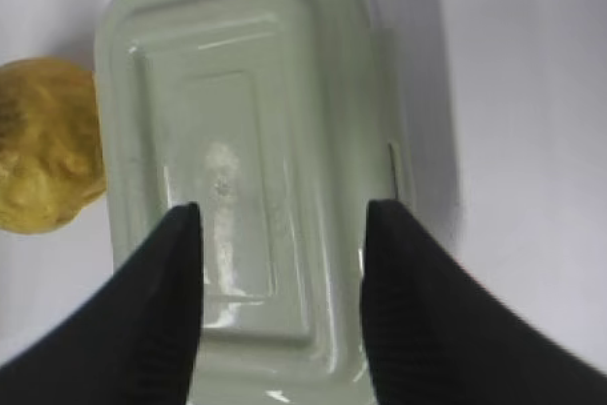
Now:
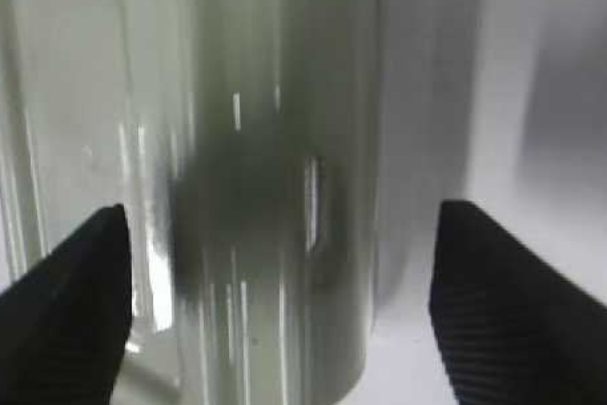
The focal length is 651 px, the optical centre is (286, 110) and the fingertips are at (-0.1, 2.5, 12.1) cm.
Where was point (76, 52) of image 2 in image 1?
[214, 113]
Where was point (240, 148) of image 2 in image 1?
[348, 149]
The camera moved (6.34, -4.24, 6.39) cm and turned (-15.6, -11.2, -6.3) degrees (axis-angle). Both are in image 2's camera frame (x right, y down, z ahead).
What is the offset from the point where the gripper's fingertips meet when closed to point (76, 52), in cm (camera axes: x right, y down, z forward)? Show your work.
In image 1: (214, 113)
Lens distortion: small
With the camera's turn undone = (214, 113) rotated by (15.6, 11.2, 6.3) degrees = (352, -70)
Disparity in x = 352 - 76 = 276 px
Pixels from centre = 352 - 286 = 66 px
Depth = (focal length * move right - pixels from centre * move ahead) / disparity = (651 * 6.34 - 66 * 6.39) / 276 = (4127.34 - 421.74) / 276 = 3705.6 / 276 = 13.4 cm
Right of the camera = (x - centre x) * depth / focal length = (76 - 286) * 13.4 / 651 = -4.3 cm
Down from the camera = (y - centre y) * depth / focal length = (52 - 110) * 13.4 / 651 = -1.2 cm
Offset = (right, down, depth) - fingertips = (-4.3, -1.2, 13.4) - (-0.1, 2.5, 12.1) = (-4.2, -3.7, 1.3) cm
Between the fingers? no
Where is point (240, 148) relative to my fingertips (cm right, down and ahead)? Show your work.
In image 1: (348, 149)
Lens distortion: small
With the camera's turn undone = (348, 149) rotated by (15.6, 11.2, 6.3) degrees = (489, -18)
Disparity in x = 489 - 240 = 249 px
Pixels from centre = 489 - 286 = 203 px
Depth = (focal length * move right - pixels from centre * move ahead) / disparity = (651 * 6.34 - 203 * 6.39) / 249 = (4127.34 - 1297.17) / 249 = 2830.17 / 249 = 11.4 cm
Right of the camera = (x - centre x) * depth / focal length = (240 - 286) * 11.4 / 651 = -0.8 cm
Down from the camera = (y - centre y) * depth / focal length = (148 - 110) * 11.4 / 651 = 0.7 cm
Offset = (right, down, depth) - fingertips = (-0.8, 0.7, 11.4) - (-0.1, 2.5, 12.1) = (-0.7, -1.8, -0.7) cm
Between the fingers? no
